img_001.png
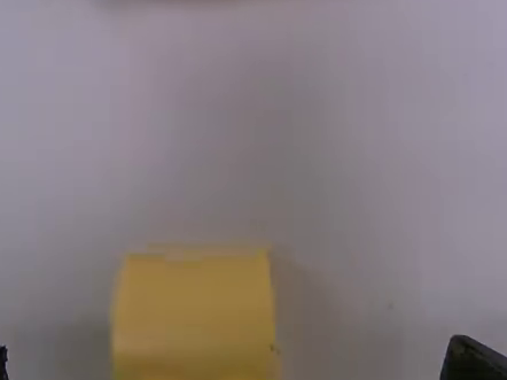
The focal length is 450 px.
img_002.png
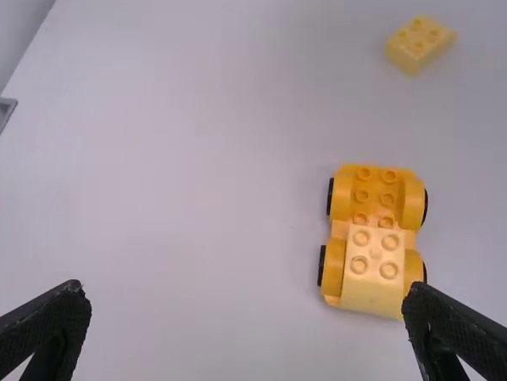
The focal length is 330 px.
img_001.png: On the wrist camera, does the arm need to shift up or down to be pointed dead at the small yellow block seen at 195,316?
up

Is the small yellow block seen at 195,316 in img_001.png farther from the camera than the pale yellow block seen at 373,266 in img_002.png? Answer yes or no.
no

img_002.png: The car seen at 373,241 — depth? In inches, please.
7.5

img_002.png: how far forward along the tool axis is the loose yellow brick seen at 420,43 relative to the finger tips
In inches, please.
8.1

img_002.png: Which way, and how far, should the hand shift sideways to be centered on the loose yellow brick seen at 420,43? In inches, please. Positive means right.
+5.4

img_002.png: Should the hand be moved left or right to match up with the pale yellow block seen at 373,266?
right

